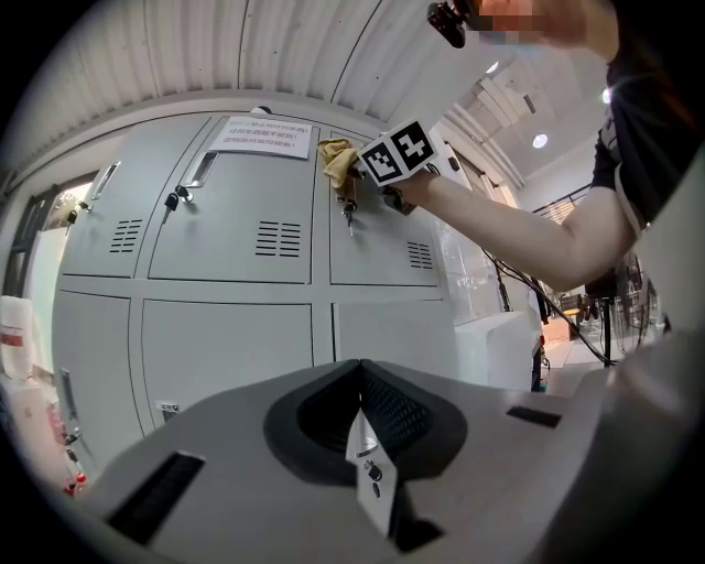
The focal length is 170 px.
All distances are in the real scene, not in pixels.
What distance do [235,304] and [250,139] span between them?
1.151ft

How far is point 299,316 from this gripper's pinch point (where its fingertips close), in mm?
152

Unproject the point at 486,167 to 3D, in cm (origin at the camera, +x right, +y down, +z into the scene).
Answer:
(347.4, -298.5, 322.6)

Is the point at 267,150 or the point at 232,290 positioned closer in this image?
the point at 232,290

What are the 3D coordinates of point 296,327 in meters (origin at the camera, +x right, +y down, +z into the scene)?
(-0.084, 0.069, 0.227)

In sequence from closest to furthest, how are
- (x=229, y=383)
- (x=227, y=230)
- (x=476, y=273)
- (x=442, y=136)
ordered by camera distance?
(x=229, y=383)
(x=227, y=230)
(x=476, y=273)
(x=442, y=136)

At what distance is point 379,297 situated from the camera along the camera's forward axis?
29.4cm

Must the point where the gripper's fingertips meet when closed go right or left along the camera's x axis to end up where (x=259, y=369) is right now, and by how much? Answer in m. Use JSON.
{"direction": "left", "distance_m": 0.138}

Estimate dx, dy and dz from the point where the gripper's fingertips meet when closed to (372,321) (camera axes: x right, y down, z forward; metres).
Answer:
(0.022, 0.016, 0.164)

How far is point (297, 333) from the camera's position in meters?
0.23

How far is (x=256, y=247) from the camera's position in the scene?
23.0 centimetres

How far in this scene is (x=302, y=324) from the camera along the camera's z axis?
0.23 m

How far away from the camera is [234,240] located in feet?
0.71

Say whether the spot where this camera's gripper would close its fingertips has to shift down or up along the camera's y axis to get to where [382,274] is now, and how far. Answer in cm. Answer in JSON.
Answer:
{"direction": "up", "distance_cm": 6.4}

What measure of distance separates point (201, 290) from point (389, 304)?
0.987 feet

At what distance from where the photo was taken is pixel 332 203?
303mm

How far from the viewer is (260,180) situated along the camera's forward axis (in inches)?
10.03

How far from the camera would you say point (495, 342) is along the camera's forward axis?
32.7 cm

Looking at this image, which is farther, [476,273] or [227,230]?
[476,273]

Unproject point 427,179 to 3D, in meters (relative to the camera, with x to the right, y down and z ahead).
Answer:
(0.110, -0.154, 0.219)

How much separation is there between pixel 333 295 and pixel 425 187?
22.3 cm

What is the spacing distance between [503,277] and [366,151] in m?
2.00

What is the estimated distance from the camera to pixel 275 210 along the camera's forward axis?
255mm

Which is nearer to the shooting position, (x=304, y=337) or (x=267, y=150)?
(x=304, y=337)

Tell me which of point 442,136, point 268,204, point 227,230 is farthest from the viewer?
point 442,136

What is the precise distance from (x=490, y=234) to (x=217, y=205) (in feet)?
1.38

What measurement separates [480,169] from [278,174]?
17.508 ft
